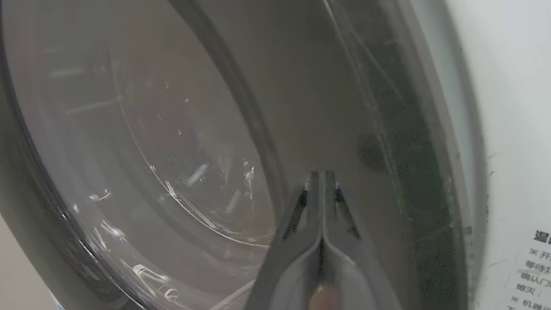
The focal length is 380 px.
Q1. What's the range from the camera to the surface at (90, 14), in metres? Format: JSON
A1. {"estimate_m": 0.23}

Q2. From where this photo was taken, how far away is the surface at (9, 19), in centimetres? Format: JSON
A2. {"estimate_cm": 25}

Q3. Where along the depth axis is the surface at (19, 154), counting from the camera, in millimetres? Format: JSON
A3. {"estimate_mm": 321}

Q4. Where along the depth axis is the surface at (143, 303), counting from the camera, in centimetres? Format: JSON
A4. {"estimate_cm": 33}

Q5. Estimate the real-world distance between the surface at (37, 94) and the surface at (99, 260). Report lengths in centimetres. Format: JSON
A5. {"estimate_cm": 15}

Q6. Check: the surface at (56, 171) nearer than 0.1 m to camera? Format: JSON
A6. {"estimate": false}

